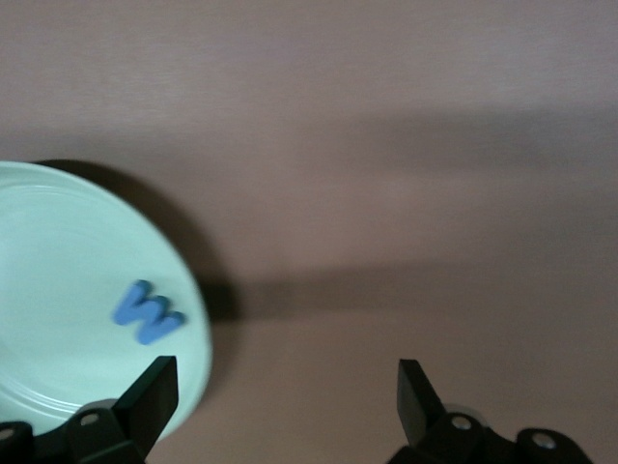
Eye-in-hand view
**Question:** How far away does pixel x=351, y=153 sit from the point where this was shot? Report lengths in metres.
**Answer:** 0.213

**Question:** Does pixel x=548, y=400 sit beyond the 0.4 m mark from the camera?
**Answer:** No

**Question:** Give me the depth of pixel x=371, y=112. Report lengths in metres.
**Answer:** 0.206

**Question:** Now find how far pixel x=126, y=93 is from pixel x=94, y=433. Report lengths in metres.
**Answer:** 0.176

